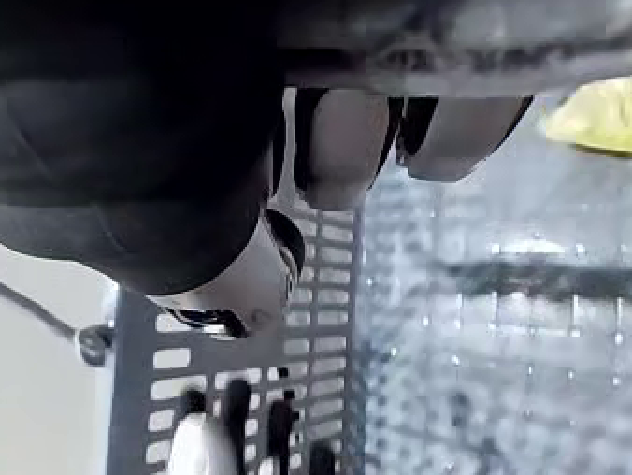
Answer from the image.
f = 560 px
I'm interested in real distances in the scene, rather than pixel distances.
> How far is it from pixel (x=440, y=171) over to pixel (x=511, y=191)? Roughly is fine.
Roughly 26 cm.
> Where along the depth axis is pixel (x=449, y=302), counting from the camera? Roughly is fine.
Roughly 36 cm.
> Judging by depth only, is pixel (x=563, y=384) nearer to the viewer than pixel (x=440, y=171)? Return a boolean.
False
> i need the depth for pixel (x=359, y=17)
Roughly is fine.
Roughly 7 cm.
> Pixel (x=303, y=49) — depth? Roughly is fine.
Roughly 7 cm.
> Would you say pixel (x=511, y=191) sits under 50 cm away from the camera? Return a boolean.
True
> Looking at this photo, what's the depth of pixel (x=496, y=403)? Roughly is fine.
Roughly 34 cm.
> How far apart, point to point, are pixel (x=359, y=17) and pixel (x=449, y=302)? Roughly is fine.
Roughly 31 cm.
